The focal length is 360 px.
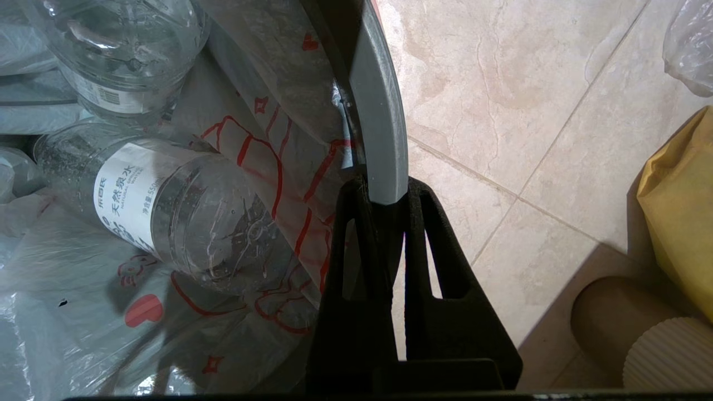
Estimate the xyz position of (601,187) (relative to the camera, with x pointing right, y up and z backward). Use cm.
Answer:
(33.9, 1.8, -48.9)

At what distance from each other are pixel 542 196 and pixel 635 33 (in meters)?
0.215

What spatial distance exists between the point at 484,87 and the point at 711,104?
338 millimetres

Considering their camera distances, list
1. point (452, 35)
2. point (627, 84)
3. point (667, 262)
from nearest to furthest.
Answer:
point (452, 35)
point (627, 84)
point (667, 262)

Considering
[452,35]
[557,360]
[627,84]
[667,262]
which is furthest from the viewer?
[557,360]

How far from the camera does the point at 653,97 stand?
45.0cm

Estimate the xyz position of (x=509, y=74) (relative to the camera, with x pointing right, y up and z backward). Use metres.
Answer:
(0.171, 0.141, -0.398)

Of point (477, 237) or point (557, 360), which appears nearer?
point (477, 237)

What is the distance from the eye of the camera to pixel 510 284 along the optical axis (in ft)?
1.721

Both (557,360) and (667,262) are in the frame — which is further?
(557,360)

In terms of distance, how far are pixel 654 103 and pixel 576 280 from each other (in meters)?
0.273

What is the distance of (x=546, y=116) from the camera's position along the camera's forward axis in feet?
1.404

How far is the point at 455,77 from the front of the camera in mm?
386

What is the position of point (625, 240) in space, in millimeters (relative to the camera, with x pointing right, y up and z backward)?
(412, -63, -540)

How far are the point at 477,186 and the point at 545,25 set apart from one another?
19.2 centimetres

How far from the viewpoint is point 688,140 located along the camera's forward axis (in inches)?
18.46

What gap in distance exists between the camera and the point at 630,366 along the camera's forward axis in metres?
0.472

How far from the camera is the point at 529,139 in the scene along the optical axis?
436 mm

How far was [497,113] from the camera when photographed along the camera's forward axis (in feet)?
1.356

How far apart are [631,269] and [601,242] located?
0.096m

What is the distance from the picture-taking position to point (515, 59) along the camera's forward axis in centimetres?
39.2

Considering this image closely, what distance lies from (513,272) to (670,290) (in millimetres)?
272

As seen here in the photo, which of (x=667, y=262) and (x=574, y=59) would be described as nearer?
(x=574, y=59)
